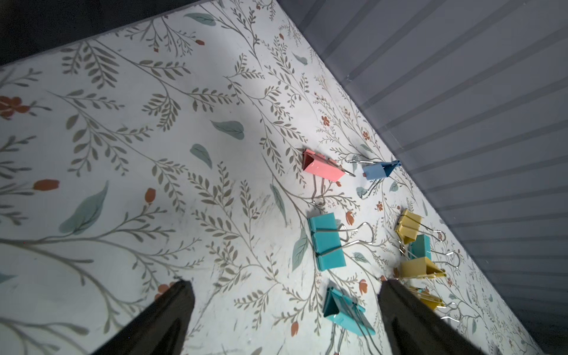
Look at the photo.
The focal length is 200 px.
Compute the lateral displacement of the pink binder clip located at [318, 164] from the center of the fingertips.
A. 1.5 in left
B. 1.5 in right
B
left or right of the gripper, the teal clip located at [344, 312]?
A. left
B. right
B
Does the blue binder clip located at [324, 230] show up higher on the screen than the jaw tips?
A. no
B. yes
B
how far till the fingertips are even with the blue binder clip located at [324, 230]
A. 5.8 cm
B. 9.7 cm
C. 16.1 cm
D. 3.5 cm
B
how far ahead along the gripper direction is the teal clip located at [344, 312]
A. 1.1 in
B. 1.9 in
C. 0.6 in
B
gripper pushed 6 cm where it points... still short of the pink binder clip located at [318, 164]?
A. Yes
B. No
A
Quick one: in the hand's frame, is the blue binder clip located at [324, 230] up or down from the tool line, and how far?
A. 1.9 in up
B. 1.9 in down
B
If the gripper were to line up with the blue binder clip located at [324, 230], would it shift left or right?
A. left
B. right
B
